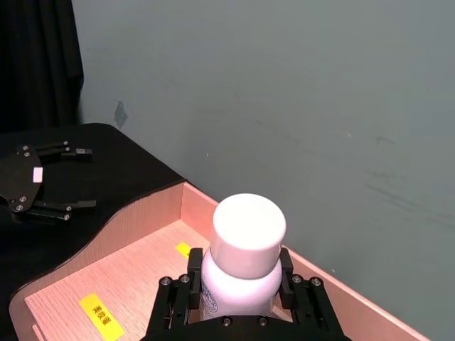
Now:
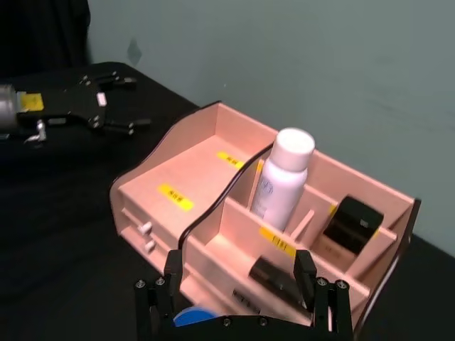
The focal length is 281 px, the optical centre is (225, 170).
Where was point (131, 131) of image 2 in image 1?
[66, 216]
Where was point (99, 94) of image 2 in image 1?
[35, 169]
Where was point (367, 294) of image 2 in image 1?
out of view
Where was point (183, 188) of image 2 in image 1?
[117, 302]
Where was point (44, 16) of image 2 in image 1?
[36, 77]
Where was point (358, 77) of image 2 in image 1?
[354, 157]
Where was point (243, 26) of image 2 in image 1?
[226, 95]
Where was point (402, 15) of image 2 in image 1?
[400, 92]
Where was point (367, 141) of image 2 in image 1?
[368, 232]
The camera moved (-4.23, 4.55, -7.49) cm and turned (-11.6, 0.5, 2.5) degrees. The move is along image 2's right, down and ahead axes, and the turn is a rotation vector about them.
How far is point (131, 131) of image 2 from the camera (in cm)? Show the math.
Same point in image 1: (66, 216)
Lens distortion: small
Corrected for the turn = (66, 216) rotated by (11.6, -0.5, -2.5) degrees = (66, 166)
Shift in x = 66 - 131 = -65 px
Pixels from centre = 66 - 225 = -159 px
Depth = (focal length * move right - pixels from centre * move ahead) / shift = (281 * (-4.23) - (-159) * (-7.49)) / (-65) = (-1188.63 - 1190.91) / (-65) = -2379.54 / (-65) = 36.6 cm
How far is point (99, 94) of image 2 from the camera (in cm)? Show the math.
Same point in image 1: (35, 169)
Lens distortion: small
Corrected for the turn = (35, 169) rotated by (11.6, -0.5, -2.5) degrees = (27, 120)
Shift in x = 27 - 99 = -72 px
Pixels from centre = 27 - 225 = -198 px
Depth = (focal length * move right - pixels from centre * move ahead) / shift = (281 * (-4.23) - (-198) * (-7.49)) / (-72) = (-1188.63 - 1483.02) / (-72) = -2671.65 / (-72) = 37.1 cm
